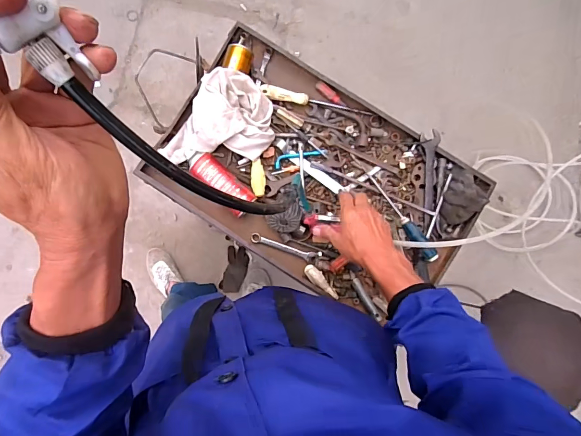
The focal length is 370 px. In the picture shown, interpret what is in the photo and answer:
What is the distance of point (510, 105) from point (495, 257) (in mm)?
618

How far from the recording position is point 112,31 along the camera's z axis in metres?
1.393

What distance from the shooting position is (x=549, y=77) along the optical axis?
1.511 m

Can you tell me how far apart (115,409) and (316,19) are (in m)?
1.515

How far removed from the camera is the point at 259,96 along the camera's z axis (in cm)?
74.6

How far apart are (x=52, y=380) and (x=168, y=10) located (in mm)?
1564

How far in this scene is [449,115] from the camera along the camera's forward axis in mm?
1510

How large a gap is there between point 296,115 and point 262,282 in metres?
0.781

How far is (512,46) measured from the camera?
61.15 inches

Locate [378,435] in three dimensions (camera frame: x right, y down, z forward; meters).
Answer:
(0.064, 0.161, 0.285)

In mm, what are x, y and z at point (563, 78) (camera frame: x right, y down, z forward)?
(1001, -516, 1489)

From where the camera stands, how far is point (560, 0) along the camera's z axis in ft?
4.965

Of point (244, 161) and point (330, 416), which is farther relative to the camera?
point (244, 161)

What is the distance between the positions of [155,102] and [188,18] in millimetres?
369

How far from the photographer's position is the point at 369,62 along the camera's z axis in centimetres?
149.9

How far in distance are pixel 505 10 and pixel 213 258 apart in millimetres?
1497

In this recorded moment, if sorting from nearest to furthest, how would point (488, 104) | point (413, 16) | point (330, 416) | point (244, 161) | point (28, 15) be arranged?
point (28, 15), point (330, 416), point (244, 161), point (413, 16), point (488, 104)

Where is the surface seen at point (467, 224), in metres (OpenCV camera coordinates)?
(0.357, 0.012, 0.802)

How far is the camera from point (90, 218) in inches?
8.38

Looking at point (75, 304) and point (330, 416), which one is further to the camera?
point (330, 416)

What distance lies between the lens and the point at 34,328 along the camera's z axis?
248 mm

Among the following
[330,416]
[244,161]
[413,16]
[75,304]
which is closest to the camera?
[75,304]

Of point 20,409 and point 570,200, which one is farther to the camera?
point 570,200
